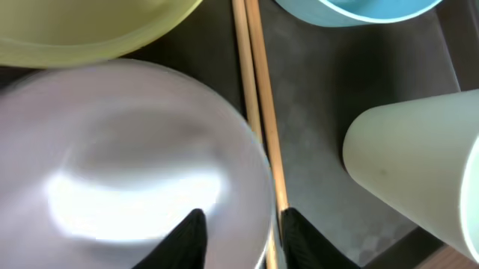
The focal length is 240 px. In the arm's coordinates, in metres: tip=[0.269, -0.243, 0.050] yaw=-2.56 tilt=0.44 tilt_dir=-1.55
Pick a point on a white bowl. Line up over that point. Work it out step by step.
White bowl: pixel (120, 164)
Going straight down, the gripper lands at: (223, 192)
Error right in the picture ≈ -0.051 m
Error up in the picture ≈ 0.015 m
Picture right, in the arm's axes = (cos(yaw), sin(yaw)) = (cos(-2.56), sin(-2.56)) = (-0.836, -0.549)
Picture up, in the arm's axes = (-sin(yaw), cos(yaw)) = (0.549, -0.836)
Move = error right · picture right + error up · picture up = -0.051 · (-0.836, -0.549) + 0.015 · (0.549, -0.836) = (0.051, 0.015) m
Target = tip + move = (0.269, -0.243) + (0.051, 0.015) = (0.320, -0.228) m
Length of the move = √(0.051² + 0.015²) = 0.053 m
Already lined up (within 0.02 m)? 0.053 ≥ 0.02, so no
